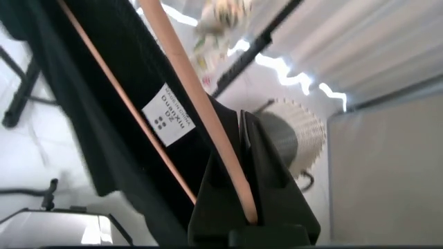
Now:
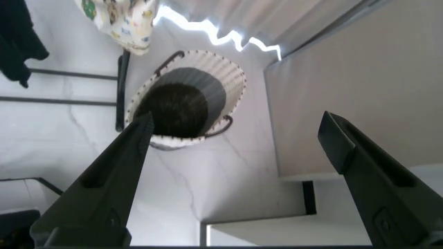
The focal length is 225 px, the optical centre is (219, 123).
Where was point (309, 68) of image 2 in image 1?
[383, 128]
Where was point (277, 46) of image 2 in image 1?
[344, 95]
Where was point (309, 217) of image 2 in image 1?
out of view
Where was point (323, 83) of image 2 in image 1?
[398, 147]
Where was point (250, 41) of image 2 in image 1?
[319, 87]
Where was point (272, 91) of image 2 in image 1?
[333, 141]
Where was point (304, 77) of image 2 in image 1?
[374, 135]
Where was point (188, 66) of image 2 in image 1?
[266, 108]
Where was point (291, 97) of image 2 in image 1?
[355, 154]
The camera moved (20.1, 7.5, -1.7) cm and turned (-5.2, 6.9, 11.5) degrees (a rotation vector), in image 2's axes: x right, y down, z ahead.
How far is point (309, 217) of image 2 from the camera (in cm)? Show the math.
In image 1: out of view, so can't triangulate
Depth by eye ≈ 140.3 cm
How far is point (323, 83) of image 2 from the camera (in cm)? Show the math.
In image 1: (398, 147)
Lens distortion: too large to triangulate
Depth by eye ≈ 130.3 cm
